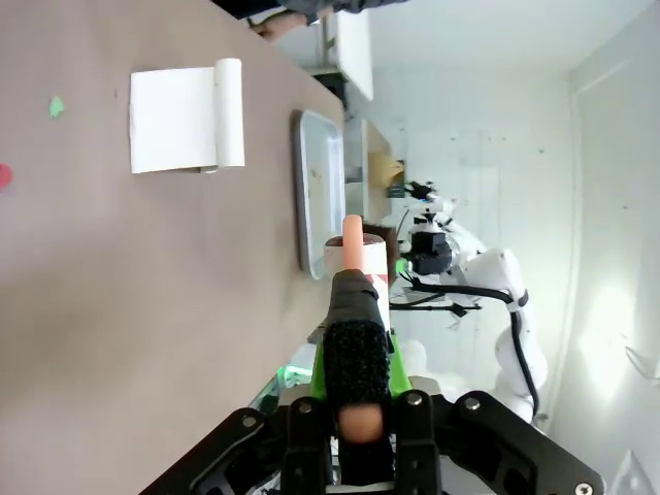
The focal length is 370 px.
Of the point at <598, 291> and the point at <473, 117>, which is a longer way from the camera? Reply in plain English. The point at <473, 117> is further away.
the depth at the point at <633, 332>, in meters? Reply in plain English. About 2.15m from the camera.
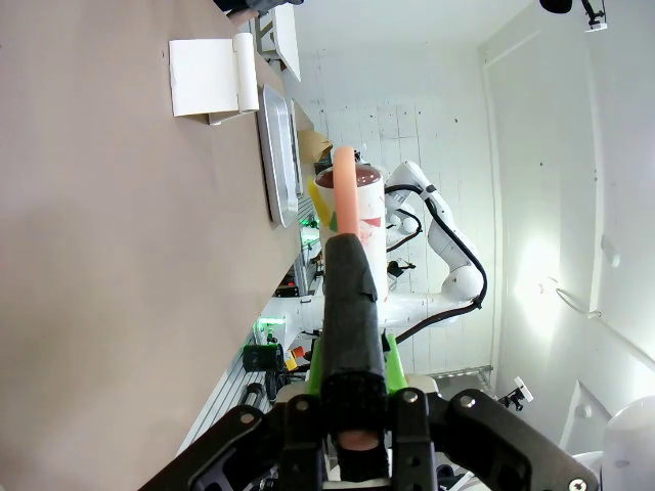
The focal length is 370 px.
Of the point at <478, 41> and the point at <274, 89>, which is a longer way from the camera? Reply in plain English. The point at <478, 41> is further away.
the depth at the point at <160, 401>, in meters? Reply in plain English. About 0.32m from the camera.
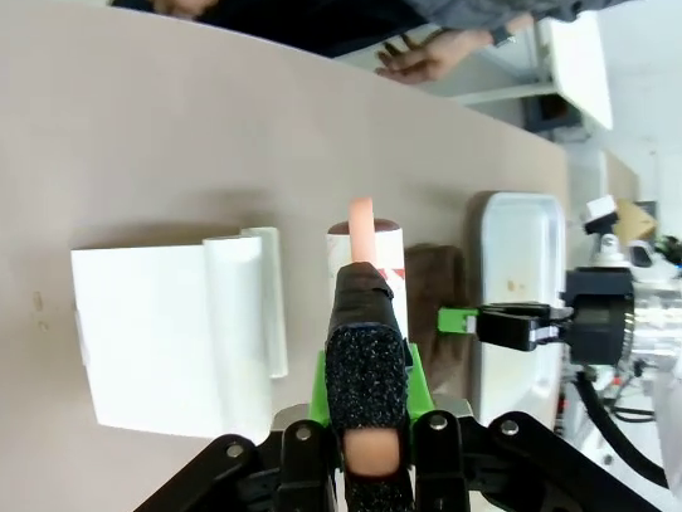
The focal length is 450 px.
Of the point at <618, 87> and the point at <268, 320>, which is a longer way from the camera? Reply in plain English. The point at <618, 87> is further away.
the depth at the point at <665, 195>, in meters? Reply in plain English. About 3.27m from the camera.
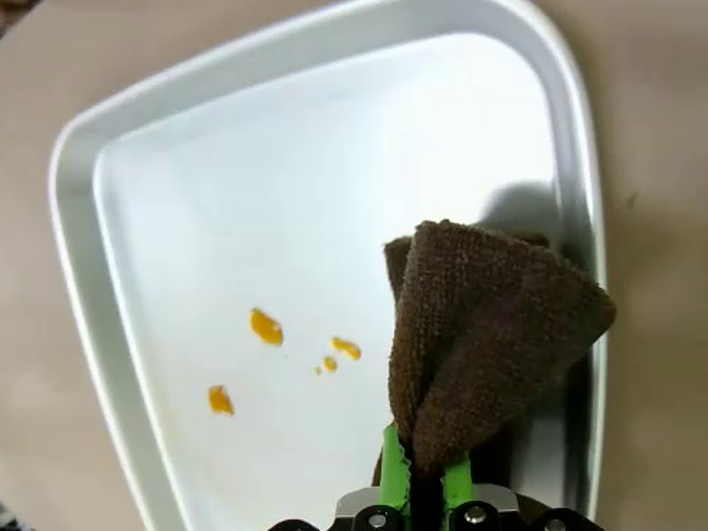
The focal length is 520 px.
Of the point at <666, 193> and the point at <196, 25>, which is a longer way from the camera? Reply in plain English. The point at <196, 25> is further away.
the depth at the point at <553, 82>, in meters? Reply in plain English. About 0.16m from the camera.
